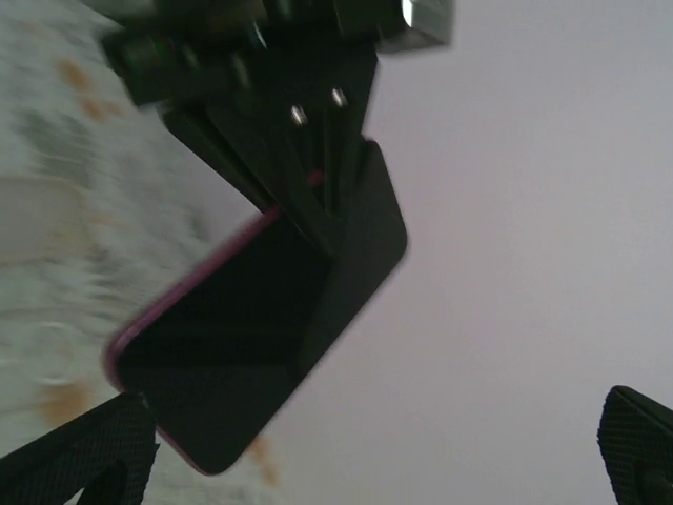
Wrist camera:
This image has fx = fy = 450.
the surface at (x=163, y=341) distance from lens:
6.2 in
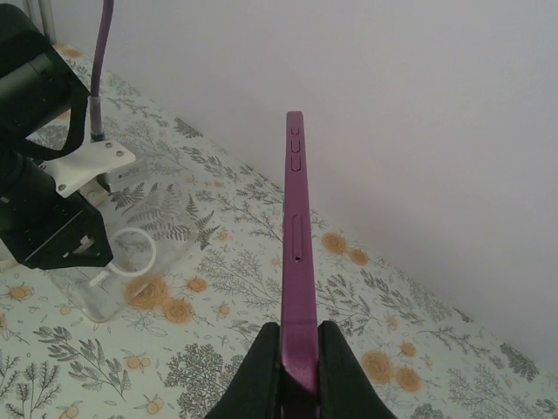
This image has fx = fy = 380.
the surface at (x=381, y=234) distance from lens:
21.2 in
